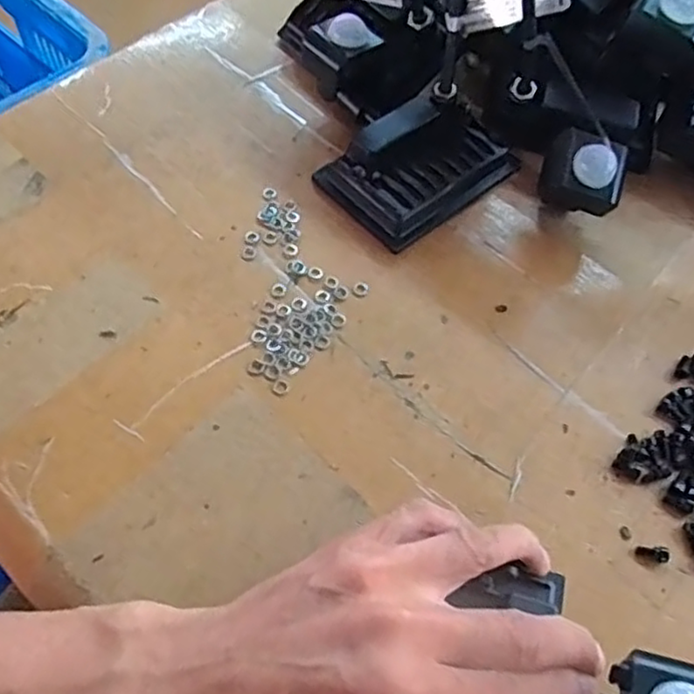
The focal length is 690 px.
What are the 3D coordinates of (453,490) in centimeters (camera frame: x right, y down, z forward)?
(4.9, 6.7, 31.9)

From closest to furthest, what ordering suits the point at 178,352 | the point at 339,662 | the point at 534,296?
the point at 339,662, the point at 178,352, the point at 534,296

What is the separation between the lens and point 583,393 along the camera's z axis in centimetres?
34.9

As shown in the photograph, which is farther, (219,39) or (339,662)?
(219,39)

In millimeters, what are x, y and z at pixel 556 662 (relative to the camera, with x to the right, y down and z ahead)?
(73, 110, 239)

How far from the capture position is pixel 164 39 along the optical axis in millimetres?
466

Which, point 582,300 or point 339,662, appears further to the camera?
point 582,300

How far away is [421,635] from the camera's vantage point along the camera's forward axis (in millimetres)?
221

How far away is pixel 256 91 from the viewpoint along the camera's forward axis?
45.0 cm

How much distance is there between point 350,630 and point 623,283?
0.262m

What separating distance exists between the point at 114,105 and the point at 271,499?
0.275 m

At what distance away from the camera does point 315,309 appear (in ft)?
1.194

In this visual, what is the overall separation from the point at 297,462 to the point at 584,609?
14.0 centimetres

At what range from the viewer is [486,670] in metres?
0.227

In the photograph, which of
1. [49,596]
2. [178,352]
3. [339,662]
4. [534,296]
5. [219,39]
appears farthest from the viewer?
[219,39]

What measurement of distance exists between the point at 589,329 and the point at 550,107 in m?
0.141

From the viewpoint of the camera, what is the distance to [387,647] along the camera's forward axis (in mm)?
213

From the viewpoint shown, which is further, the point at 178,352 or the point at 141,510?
the point at 178,352

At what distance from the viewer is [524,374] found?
35.4cm

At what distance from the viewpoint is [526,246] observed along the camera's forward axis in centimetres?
39.9

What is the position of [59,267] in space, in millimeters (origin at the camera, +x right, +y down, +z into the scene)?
(-153, -42, 366)

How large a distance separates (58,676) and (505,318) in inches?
10.32

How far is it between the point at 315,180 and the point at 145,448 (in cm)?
19.0
